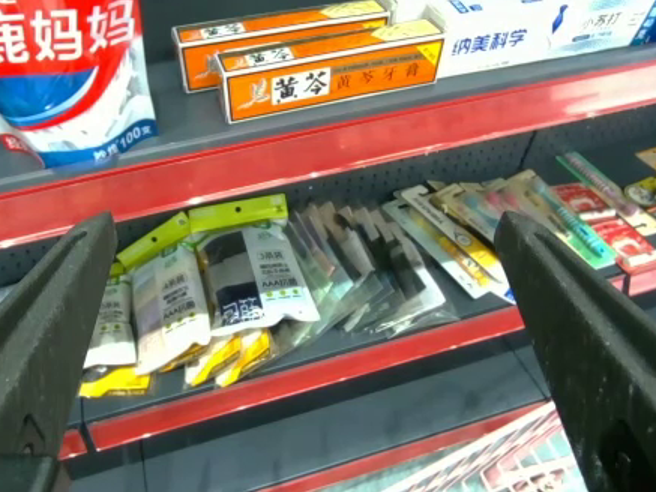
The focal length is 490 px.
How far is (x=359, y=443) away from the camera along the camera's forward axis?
99.7 centimetres

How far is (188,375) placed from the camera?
0.67 meters

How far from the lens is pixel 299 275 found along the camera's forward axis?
69.6cm

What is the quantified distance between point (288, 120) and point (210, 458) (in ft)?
2.53

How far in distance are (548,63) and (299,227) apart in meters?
0.42

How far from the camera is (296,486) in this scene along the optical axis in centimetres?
92.9

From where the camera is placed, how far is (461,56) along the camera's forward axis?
1.439 feet

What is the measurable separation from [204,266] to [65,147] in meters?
0.39

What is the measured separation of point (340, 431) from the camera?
3.286ft

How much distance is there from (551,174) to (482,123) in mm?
658

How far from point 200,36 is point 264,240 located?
0.37 m

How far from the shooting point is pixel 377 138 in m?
0.41

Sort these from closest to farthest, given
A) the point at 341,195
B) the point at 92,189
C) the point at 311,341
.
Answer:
1. the point at 92,189
2. the point at 311,341
3. the point at 341,195

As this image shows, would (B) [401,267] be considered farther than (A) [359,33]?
Yes

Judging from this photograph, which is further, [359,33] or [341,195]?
[341,195]

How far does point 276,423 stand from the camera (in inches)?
39.04

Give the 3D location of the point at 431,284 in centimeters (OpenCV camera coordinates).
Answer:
(15.2, 5.8, 77.6)

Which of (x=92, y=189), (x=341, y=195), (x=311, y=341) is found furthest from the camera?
(x=341, y=195)

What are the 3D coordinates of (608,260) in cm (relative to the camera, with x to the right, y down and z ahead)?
(45.9, 2.3, 88.5)

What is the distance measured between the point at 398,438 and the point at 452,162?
1.803ft

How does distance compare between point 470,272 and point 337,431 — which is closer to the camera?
point 470,272

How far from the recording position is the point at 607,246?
0.88 metres

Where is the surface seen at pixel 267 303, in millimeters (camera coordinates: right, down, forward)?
(-82, 76, 650)
